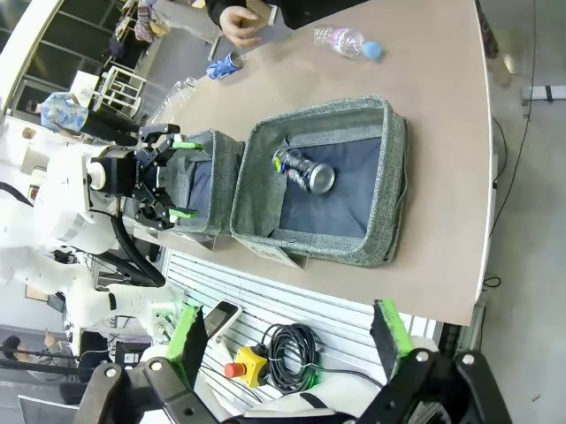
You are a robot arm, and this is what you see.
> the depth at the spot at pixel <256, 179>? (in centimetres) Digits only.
61.0
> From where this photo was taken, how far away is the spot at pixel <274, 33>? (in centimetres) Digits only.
237.6
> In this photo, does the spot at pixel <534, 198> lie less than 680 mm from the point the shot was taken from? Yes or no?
No
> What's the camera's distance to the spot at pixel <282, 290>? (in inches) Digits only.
29.9
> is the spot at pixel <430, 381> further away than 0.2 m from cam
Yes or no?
No
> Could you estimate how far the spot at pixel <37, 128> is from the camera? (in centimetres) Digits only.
389.8
